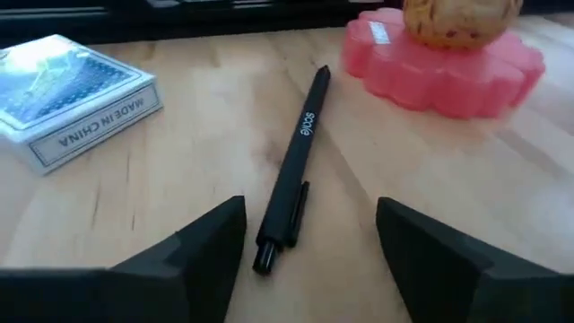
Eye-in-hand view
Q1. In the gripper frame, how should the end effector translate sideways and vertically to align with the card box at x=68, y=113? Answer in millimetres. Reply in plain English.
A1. Aligning the claw with the card box at x=68, y=113 in the end effector's frame takes 103 mm left and 32 mm up.

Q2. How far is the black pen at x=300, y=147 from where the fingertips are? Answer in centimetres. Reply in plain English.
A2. Measured at the fingertips, my distance to the black pen at x=300, y=147 is 3 cm.

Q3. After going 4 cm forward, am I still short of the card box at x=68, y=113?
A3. no

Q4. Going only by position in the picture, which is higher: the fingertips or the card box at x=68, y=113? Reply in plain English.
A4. In the picture, the card box at x=68, y=113 appears higher than the fingertips.

